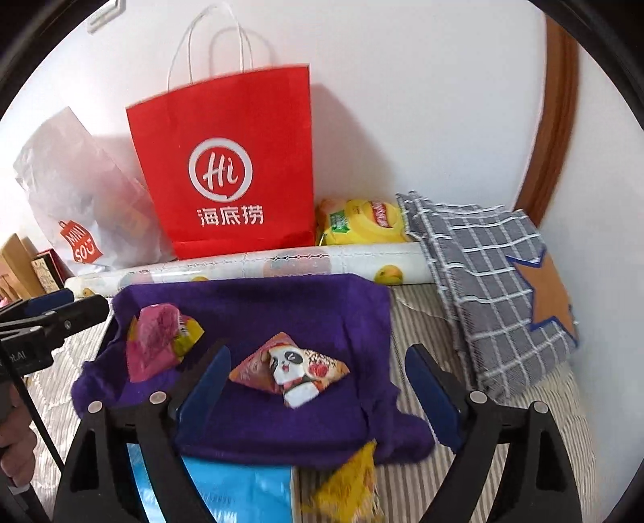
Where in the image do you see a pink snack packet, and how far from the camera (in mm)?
(151, 346), 202 mm

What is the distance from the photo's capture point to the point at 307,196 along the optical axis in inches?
11.36

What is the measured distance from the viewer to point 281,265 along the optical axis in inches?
11.93

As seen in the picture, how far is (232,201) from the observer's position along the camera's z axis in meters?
0.291

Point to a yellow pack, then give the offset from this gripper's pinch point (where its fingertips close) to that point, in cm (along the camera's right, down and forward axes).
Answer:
(362, 221), offset (6.8, -12.4, 23.8)

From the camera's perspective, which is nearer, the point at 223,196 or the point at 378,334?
the point at 378,334

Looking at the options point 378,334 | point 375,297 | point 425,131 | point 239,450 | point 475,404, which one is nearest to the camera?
point 475,404

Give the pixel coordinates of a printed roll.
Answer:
(282,262)

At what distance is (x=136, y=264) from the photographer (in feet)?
1.059

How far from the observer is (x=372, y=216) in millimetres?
375

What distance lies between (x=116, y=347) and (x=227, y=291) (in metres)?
0.176

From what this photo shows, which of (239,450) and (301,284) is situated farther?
(301,284)

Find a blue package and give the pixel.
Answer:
[238, 491]

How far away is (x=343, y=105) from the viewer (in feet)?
0.987

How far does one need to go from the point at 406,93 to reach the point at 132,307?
1.684ft

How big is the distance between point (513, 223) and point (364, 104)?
12.50 inches

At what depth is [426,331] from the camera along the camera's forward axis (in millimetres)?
282

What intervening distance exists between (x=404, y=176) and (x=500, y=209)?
0.193m

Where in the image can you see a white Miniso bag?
[77, 209]

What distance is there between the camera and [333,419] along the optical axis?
0.201 metres

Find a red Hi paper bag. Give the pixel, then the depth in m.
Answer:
[230, 169], 0.260 m

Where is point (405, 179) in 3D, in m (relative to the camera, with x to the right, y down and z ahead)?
(0.154, -0.175, 0.391)

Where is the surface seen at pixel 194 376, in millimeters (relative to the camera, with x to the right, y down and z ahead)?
(-45, 36, 78)
